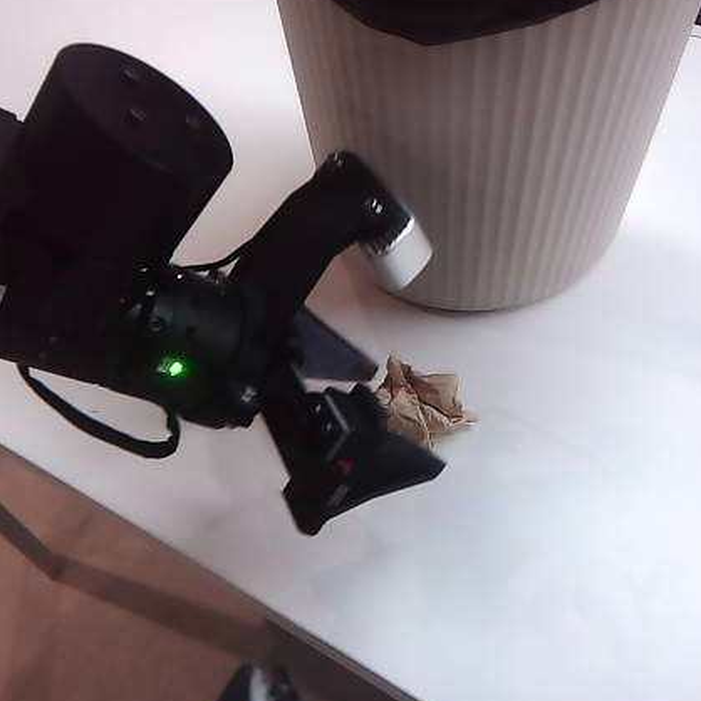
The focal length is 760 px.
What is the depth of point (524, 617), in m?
0.36
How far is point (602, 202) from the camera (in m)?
0.41
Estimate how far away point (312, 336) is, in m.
0.38
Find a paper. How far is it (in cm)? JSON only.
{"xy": [423, 403], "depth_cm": 40.9}
